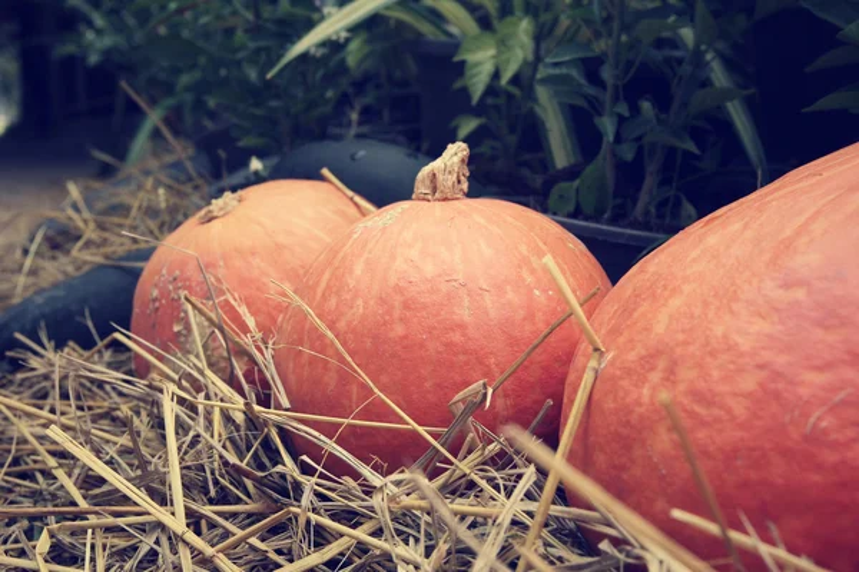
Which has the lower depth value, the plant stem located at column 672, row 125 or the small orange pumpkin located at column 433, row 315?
The small orange pumpkin is nearer the lens.
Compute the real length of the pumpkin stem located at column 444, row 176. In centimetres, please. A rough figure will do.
6 centimetres.
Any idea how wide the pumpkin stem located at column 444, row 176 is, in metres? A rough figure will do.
My estimate is 0.04 metres.
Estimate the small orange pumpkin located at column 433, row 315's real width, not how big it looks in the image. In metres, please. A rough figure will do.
Approximately 0.25 metres.
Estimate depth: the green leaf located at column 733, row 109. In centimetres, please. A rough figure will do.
Estimated at 117 centimetres.
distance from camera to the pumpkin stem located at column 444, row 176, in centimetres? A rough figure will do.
Around 101 centimetres.
